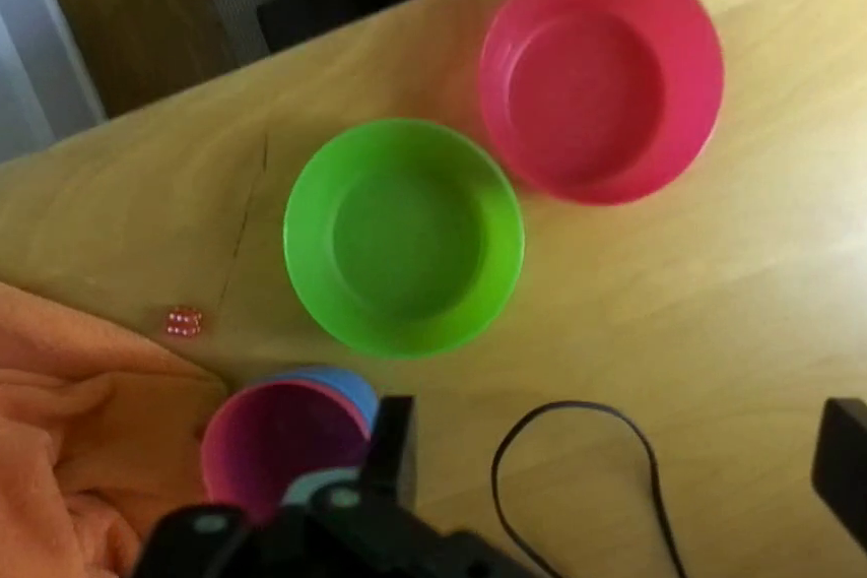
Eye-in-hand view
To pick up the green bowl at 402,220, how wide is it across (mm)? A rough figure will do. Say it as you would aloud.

one hundred twenty millimetres

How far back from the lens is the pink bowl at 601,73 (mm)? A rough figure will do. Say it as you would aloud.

four hundred two millimetres

